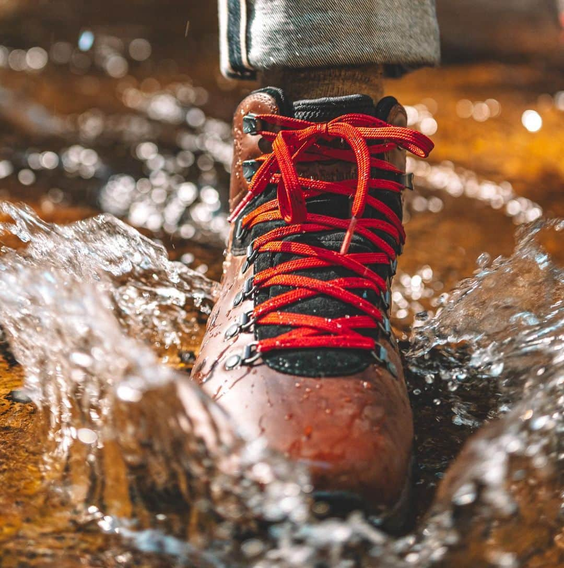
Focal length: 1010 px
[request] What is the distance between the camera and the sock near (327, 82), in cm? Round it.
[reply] 59 cm
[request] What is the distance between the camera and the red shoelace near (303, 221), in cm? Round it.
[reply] 55 cm
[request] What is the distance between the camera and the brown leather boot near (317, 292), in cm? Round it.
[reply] 52 cm
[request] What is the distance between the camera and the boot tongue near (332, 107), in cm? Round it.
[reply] 57 cm
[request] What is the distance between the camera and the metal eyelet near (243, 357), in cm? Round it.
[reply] 51 cm
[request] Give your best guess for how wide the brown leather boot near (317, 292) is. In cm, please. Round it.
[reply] 9 cm
